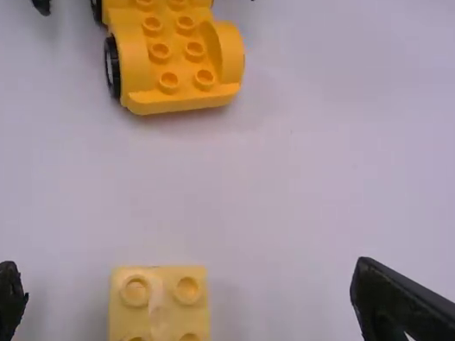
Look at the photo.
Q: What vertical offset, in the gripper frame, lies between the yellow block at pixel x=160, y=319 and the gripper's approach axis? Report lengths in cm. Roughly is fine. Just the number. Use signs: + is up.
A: -2
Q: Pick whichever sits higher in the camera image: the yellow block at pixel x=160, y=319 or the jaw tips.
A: the jaw tips
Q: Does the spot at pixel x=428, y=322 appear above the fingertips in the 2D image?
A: no
